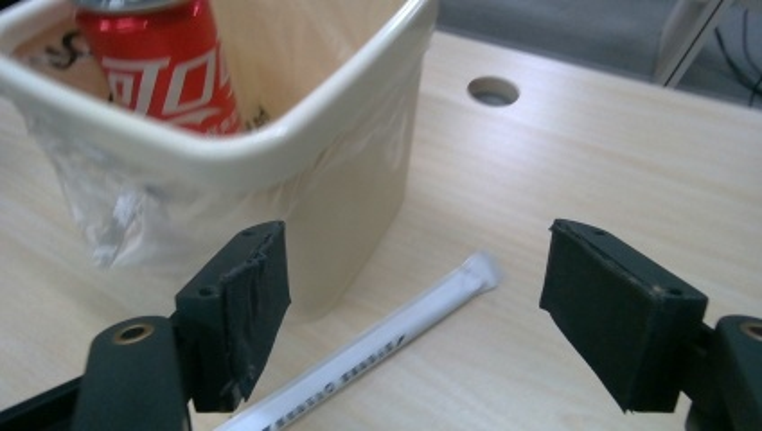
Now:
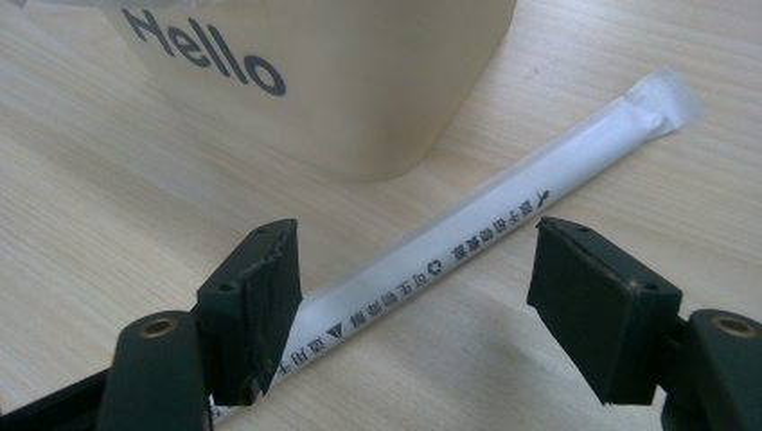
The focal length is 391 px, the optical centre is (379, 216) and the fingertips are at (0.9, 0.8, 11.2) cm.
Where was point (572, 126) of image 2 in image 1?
[429, 286]
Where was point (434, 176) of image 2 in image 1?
[339, 320]
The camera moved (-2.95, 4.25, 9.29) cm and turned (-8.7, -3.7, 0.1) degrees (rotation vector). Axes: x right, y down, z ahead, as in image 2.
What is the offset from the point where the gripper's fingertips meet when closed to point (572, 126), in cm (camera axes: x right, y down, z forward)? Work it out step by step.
In image 1: (429, 286)
Lens distortion: small
Without the rotation = (429, 286) rotated by (8.7, 3.7, -0.1) degrees = (454, 226)
Disparity in x = 454 - 572 = -118 px
Pixels from centre = 454 - 379 = 75 px
Depth = (focal length * move right - pixels from centre * move ahead) / disparity = (391 * (-2.95) - 75 * 9.29) / (-118) = (-1153.45 - 696.75) / (-118) = -1850.2 / (-118) = 15.7 cm
Right of the camera = (x - centre x) * depth / focal length = (572 - 379) * 15.7 / 391 = 7.7 cm
Down from the camera = (y - centre y) * depth / focal length = (126 - 216) * 15.7 / 391 = -3.6 cm
Offset = (right, down, depth) - fingertips = (7.7, -3.6, 15.7) - (0.9, 0.8, 11.2) = (6.8, -4.4, 4.5) cm
Would closing now pinch that exact spot? no
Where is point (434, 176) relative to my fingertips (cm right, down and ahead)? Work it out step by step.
In image 1: (339, 320)
Lens distortion: small
Without the rotation = (339, 320) rotated by (8.7, 3.7, -0.1) degrees = (365, 258)
Disparity in y = 258 - 176 = 82 px
Pixels from centre = 258 - 216 = 42 px
Depth = (focal length * move down - pixels from centre * move ahead) / disparity = (391 * 4.25 - 42 * 9.29) / 82 = (1661.75 - 390.18) / 82 = 1271.57 / 82 = 15.5 cm
Right of the camera = (x - centre x) * depth / focal length = (434 - 379) * 15.5 / 391 = 2.2 cm
Down from the camera = (y - centre y) * depth / focal length = (176 - 216) * 15.5 / 391 = -1.6 cm
Offset = (right, down, depth) - fingertips = (2.2, -1.6, 15.5) - (0.9, 0.8, 11.2) = (1.3, -2.4, 4.3) cm
Would closing now pinch that exact spot? no
